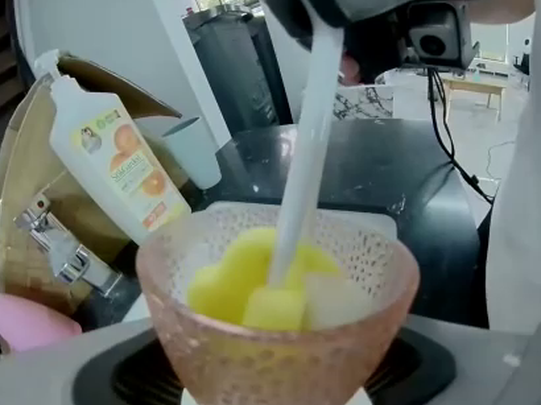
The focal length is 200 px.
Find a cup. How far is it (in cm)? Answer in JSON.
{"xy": [189, 143], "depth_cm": 31.0}
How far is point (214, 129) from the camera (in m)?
0.772
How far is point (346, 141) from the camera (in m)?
0.344
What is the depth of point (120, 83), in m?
0.239
